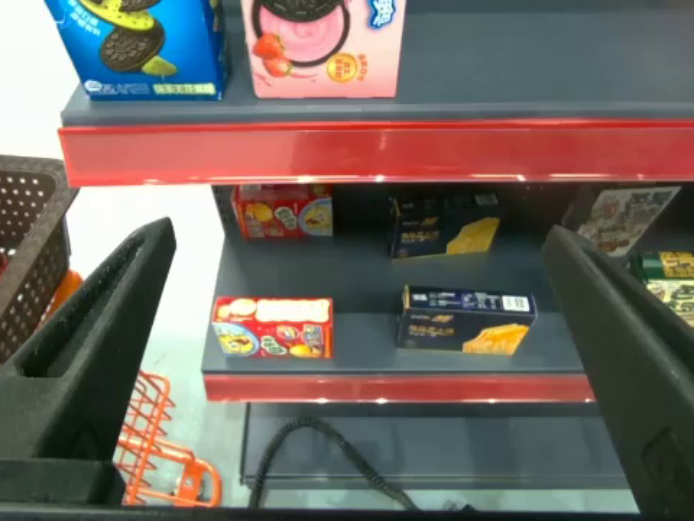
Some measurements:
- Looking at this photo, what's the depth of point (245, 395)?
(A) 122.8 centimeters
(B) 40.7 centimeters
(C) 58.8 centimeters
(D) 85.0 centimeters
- C
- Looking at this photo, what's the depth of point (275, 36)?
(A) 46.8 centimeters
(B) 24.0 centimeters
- B
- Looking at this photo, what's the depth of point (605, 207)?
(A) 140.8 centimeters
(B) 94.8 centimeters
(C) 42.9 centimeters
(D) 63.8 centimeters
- D
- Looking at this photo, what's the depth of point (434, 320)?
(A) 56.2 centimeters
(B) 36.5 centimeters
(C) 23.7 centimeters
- A
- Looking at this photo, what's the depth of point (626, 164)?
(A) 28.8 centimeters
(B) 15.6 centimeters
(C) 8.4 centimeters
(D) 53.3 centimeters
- A
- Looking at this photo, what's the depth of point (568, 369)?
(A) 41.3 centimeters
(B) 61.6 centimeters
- B
